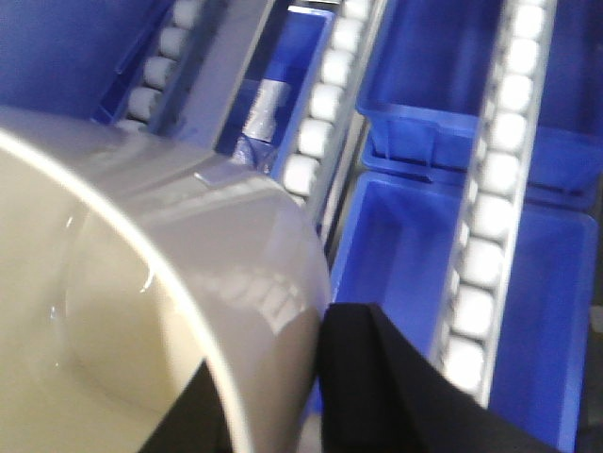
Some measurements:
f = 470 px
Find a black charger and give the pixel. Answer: I don't see a black charger.
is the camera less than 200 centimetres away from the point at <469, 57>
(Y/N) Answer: Y
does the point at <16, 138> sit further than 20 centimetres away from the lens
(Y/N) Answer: N
